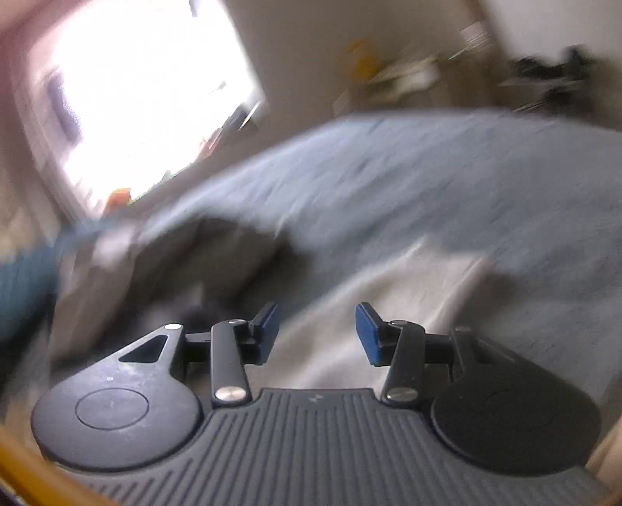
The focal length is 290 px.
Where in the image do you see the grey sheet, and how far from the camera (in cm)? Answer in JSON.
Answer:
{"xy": [427, 175], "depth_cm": 38.6}

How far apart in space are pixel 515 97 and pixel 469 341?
1510mm

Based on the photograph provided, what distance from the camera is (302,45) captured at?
1631 mm

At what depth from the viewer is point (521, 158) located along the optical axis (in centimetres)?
32.3

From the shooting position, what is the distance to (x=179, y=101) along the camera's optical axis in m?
2.071

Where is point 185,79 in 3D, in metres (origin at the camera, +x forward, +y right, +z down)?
(2.008, -1.113, -1.406)

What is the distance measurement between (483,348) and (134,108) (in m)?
2.755

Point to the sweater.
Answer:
(369,295)

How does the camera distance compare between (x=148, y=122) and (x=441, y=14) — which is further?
(x=148, y=122)

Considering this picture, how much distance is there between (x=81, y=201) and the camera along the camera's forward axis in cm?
145.3

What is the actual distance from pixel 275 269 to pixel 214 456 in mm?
283

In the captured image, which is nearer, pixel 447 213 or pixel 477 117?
pixel 447 213

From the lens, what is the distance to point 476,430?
0.146 ft

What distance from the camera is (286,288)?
0.950 feet

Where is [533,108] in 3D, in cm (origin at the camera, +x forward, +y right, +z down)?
(94.5, 100.4, -62.5)

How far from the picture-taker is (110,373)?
0.057m

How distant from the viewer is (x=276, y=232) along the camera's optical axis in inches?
12.86

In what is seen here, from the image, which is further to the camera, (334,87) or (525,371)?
(334,87)

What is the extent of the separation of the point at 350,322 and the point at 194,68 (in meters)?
2.606
